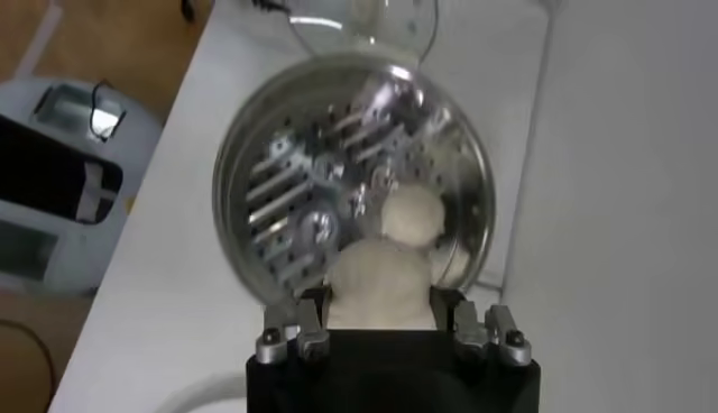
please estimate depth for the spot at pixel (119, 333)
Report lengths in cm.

49.3

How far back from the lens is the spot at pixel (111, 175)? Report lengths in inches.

38.3

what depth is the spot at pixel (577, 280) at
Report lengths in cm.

48.8

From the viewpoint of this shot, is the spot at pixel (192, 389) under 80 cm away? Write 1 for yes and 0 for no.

1

